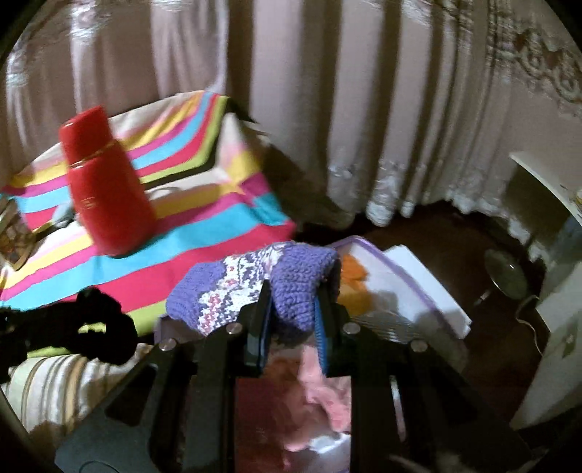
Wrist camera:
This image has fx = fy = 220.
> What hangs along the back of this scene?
Pale curtains
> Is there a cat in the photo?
No, there isn't.
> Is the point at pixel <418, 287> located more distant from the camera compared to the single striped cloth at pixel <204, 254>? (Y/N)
N.
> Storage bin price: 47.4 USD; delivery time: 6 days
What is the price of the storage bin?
47.4 USD
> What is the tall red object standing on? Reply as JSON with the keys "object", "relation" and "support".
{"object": "tall red object", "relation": "on", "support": "striped cloth"}
